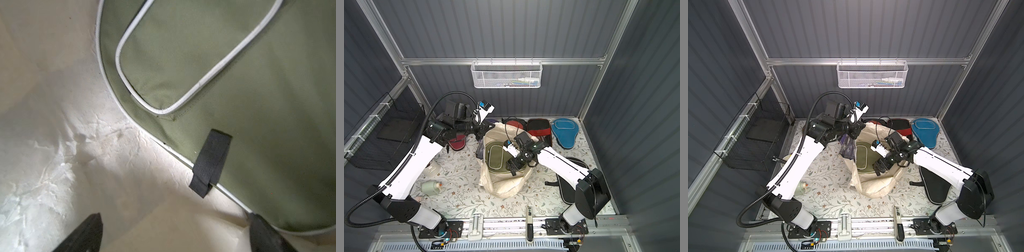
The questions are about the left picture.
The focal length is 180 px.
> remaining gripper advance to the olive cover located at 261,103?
About 9.0 centimetres.
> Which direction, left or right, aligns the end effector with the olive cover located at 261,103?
Right, I think.
